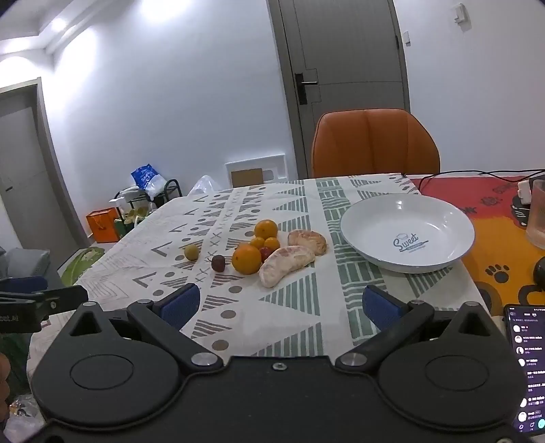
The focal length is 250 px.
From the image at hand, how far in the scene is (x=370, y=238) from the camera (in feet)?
1.22

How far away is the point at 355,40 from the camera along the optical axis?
1.35 metres

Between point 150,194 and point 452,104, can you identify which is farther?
point 150,194

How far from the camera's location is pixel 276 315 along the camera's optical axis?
0.28 m

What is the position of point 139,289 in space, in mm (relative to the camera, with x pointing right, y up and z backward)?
(-226, -103, -356)

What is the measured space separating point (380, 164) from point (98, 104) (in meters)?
2.39

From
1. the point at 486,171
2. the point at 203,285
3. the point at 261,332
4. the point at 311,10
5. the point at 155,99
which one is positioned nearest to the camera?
the point at 261,332

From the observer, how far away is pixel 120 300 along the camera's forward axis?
1.089ft

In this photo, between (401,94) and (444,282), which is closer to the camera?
(444,282)

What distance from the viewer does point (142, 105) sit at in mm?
1717

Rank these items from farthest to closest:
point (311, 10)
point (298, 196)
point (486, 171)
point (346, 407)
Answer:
point (311, 10) > point (486, 171) > point (298, 196) > point (346, 407)

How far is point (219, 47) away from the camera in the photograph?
147.1 cm

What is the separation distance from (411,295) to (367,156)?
692 millimetres

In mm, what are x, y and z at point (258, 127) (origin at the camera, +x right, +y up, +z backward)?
(-153, 701, -1743)

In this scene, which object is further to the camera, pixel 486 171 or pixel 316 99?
pixel 316 99

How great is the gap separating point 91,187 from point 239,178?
171.9cm

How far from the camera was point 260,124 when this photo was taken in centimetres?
172.8

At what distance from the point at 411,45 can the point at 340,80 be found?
0.57 meters

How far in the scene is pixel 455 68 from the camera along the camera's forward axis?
31.53 inches

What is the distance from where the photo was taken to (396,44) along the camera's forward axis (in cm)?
130.6

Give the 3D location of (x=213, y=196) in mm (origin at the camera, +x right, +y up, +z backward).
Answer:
(-180, 77, -669)

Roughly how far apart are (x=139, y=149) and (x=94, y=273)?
1872 mm

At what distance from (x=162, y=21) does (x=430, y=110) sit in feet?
6.73
